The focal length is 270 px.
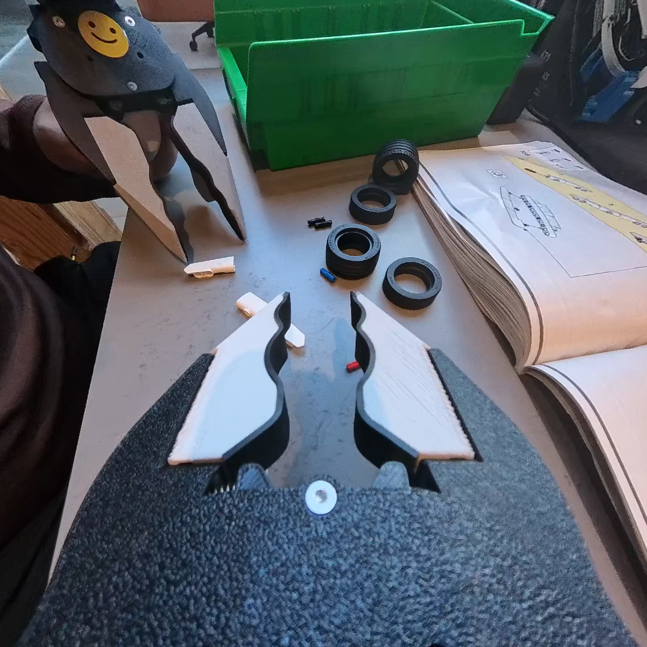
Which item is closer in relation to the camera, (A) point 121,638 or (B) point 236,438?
(A) point 121,638

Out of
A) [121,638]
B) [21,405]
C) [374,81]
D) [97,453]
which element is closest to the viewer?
[121,638]

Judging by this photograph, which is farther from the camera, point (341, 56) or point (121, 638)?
point (341, 56)

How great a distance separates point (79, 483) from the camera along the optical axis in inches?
5.79

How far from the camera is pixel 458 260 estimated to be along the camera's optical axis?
22.5 cm

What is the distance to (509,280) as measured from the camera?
0.586ft

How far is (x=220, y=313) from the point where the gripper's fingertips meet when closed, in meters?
0.092

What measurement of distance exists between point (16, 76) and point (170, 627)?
338.1 centimetres

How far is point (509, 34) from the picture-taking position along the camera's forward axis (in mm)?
246

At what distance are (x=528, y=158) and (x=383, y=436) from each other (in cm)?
37.8

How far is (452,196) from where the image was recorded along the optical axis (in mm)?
244

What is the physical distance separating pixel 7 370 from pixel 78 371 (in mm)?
58

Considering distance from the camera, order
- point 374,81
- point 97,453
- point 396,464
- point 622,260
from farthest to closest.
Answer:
point 374,81 → point 622,260 → point 97,453 → point 396,464

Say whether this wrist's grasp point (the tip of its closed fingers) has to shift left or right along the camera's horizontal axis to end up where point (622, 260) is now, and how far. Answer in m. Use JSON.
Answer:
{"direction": "right", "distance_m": 0.204}

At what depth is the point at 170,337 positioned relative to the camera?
7.58 inches

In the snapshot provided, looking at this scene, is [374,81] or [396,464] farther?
[374,81]

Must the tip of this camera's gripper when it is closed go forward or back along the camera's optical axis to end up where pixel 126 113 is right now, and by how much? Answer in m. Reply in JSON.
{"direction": "forward", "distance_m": 0.042}

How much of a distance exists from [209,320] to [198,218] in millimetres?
116

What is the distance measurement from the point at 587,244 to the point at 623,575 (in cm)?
19.5

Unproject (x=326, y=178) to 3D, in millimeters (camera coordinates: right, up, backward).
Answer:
(3, 155, -291)

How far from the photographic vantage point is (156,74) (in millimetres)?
189

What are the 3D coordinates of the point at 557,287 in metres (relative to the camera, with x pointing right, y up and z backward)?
(0.150, 0.023, -0.174)

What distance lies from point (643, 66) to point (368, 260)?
339 mm

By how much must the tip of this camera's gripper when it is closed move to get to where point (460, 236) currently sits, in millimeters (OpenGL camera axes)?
(111, 57, -67)

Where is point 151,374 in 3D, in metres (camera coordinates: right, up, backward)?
(-0.113, -0.034, -0.179)

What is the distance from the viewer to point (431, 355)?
0.094 meters

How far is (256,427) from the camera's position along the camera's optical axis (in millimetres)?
69
